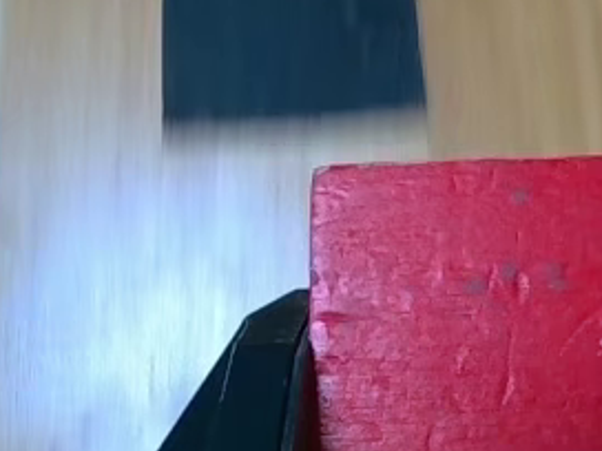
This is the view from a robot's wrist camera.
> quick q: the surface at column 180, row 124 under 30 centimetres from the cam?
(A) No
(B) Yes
(B) Yes
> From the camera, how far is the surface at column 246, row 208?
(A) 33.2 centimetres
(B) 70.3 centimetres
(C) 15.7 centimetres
(C) 15.7 centimetres
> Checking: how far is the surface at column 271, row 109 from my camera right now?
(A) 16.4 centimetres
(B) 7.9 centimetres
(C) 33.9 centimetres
(A) 16.4 centimetres
